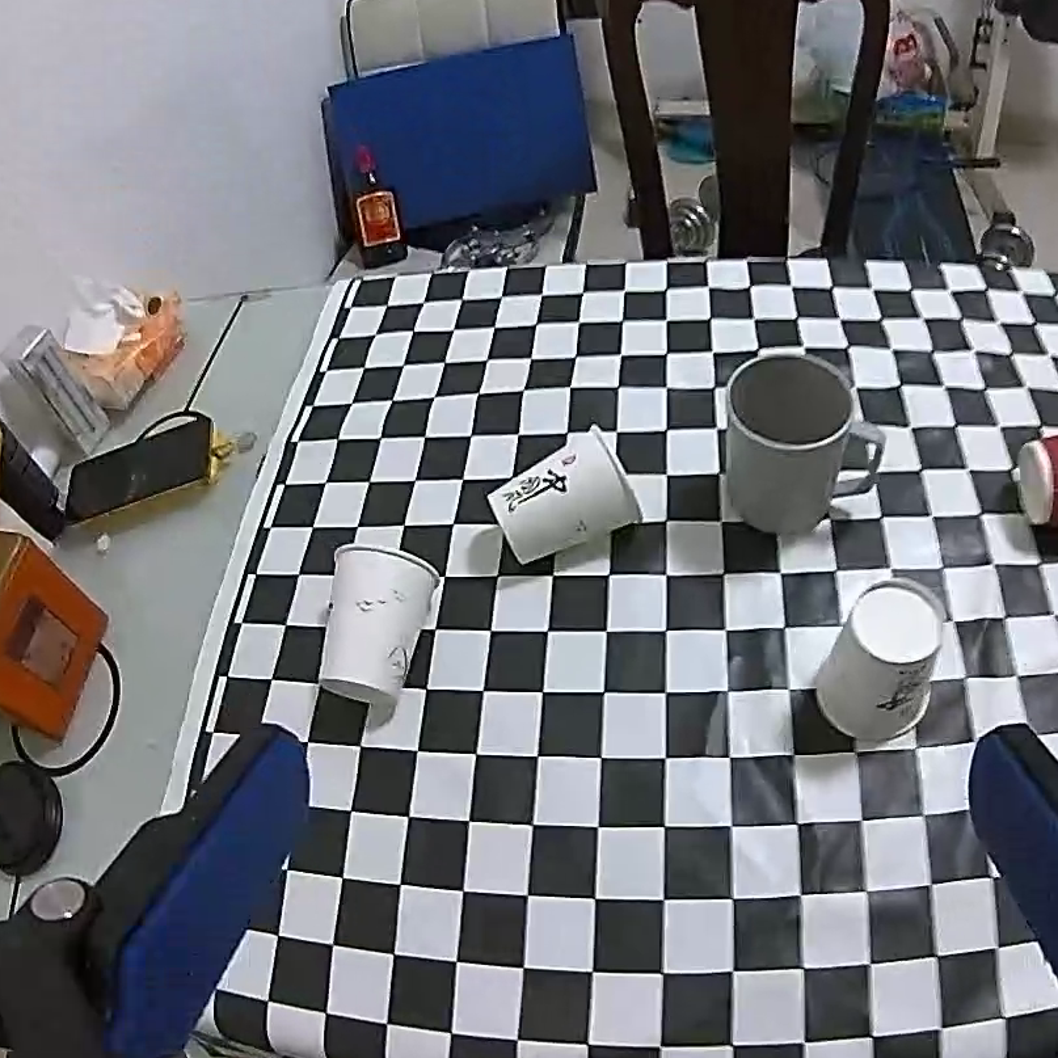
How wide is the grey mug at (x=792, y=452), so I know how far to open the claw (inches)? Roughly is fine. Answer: About 4 inches.
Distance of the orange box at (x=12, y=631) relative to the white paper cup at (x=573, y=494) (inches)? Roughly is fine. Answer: Roughly 16 inches.
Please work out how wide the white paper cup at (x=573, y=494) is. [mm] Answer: I'd estimate 59 millimeters.
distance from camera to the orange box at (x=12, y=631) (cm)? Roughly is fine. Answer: I'd say 43 centimeters.
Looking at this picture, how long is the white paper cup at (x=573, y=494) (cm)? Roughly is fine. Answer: Best guess, 9 centimeters.
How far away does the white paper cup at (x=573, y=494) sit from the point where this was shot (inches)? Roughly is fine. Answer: About 20 inches from the camera.
